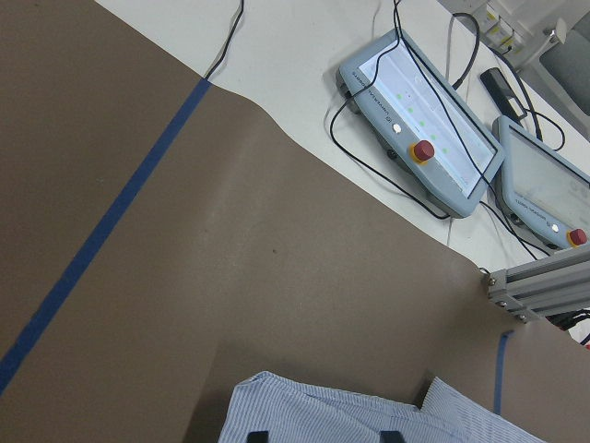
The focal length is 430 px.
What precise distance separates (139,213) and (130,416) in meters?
0.134

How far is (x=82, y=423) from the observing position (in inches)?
9.71

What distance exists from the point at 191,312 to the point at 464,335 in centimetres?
28.4

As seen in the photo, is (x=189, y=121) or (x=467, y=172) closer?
(x=189, y=121)

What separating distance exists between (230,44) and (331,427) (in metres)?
0.476

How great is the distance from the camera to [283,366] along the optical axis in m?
0.324

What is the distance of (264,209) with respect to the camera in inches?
14.43

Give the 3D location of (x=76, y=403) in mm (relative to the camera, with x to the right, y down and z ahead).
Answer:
(-127, 105, 249)

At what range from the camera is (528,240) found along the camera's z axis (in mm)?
761

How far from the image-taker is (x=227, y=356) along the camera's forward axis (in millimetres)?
305

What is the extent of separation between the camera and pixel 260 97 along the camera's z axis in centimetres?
55.9

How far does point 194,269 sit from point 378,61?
50.1 cm

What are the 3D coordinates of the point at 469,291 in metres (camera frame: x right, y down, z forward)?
(0.188, 0.073, 0.464)

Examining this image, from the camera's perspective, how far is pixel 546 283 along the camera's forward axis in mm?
421

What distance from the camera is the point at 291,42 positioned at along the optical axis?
0.630 meters

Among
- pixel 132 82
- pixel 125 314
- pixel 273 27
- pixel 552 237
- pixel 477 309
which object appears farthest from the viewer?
pixel 552 237

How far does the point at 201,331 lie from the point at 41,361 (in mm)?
97

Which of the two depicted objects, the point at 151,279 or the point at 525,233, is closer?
the point at 151,279

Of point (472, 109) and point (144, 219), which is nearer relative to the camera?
point (144, 219)

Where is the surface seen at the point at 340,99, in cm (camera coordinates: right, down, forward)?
(6.7, -18.6, 63.9)

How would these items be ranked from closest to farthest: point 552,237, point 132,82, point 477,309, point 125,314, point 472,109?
point 125,314 → point 132,82 → point 477,309 → point 552,237 → point 472,109

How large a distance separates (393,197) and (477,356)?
0.847 feet

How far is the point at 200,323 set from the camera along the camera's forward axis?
11.95 inches
